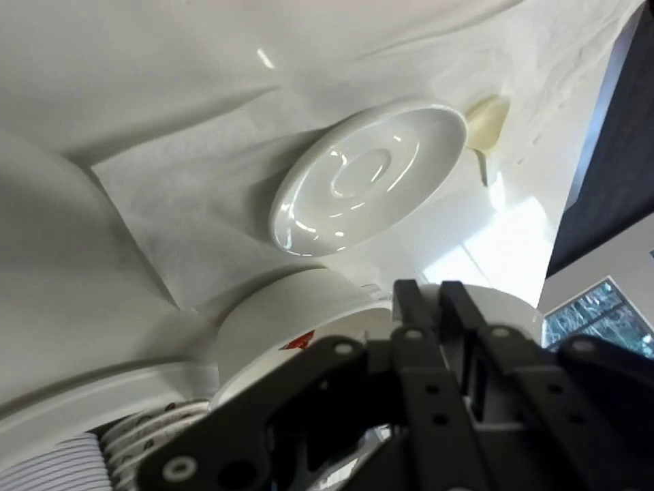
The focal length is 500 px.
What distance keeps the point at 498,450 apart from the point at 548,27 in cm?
22.9

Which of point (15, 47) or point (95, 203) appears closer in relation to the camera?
point (15, 47)

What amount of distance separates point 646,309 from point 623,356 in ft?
16.522

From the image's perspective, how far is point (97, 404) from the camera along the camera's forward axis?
0.318 m

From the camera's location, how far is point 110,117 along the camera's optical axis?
6.81 inches

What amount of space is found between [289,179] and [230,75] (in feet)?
0.195

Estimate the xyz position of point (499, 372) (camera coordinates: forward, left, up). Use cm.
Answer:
(10.8, -3.8, -2.8)

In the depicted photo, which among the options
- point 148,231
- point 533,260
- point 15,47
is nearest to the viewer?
point 15,47

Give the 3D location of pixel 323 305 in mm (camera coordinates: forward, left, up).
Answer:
(316, 2, -38)

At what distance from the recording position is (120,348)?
0.313m

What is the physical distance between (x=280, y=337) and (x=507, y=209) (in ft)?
0.909

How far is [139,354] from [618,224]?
15.811ft

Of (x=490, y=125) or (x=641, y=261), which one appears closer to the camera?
(x=490, y=125)

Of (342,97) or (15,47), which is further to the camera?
(342,97)

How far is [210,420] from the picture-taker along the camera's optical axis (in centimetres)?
9.6

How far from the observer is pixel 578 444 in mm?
80

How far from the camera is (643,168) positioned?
3305 mm

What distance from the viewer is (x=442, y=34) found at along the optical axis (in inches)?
8.56

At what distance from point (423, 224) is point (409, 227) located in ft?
0.054

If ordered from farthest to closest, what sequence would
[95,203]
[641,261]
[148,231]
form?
[641,261] → [148,231] → [95,203]

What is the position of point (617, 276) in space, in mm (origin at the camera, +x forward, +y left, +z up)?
(4443, -2626, -280)

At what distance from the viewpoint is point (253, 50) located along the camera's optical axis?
17.8 centimetres

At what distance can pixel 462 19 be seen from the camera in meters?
0.216
